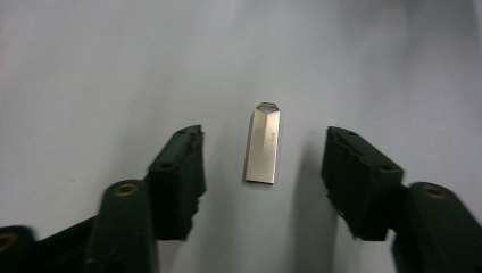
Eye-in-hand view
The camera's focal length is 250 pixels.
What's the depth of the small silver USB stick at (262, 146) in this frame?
11.4 cm
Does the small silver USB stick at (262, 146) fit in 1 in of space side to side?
yes
